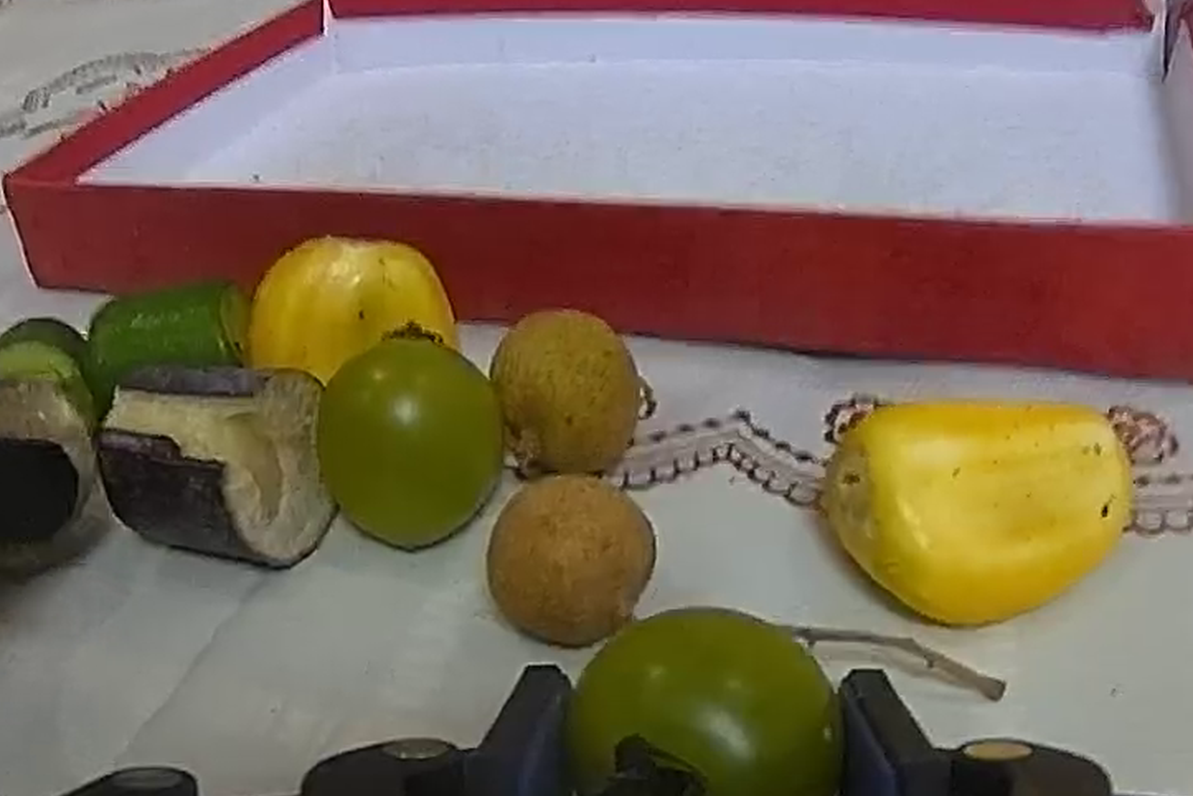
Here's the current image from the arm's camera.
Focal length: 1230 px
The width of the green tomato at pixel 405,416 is 3.2 cm.
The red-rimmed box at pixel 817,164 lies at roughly 34.6 cm from the camera.
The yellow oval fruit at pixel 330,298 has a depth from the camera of 22.9 cm.
